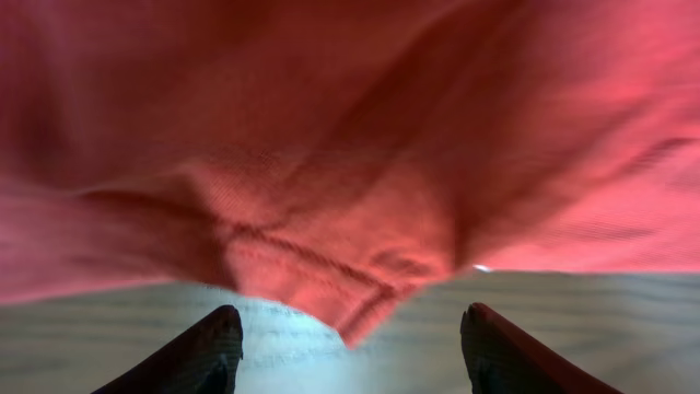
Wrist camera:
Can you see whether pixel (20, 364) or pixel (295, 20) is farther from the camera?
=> Pixel (20, 364).
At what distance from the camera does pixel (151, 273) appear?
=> 9.4 cm.
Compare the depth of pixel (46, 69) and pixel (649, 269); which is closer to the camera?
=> Pixel (46, 69).
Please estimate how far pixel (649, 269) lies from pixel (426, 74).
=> 12.1 cm.
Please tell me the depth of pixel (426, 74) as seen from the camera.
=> 8.6 cm.
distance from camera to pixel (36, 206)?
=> 8.4 cm.
